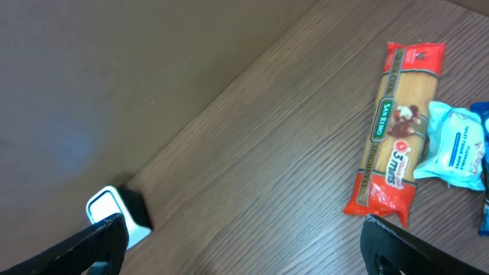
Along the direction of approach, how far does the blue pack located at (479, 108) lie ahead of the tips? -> Counting only the direction the gripper points, the blue pack located at (479, 108) is ahead of the jaw tips by 0.271 metres.
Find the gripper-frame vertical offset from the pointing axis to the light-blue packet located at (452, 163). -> The up/down move of the end effector in its own frame that lines it up with the light-blue packet located at (452, 163) is 0.100 metres down.
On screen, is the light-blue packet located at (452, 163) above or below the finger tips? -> In the image, the light-blue packet located at (452, 163) is above the finger tips.
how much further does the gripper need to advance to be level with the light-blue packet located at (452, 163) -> The forward distance from the fingertips along the gripper's pointing direction to the light-blue packet located at (452, 163) is 0.217 metres.
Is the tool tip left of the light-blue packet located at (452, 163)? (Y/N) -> Y
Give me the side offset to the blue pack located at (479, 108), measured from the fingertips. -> Seen from the wrist camera, the blue pack located at (479, 108) is offset from the fingertips by 0.341 metres right.
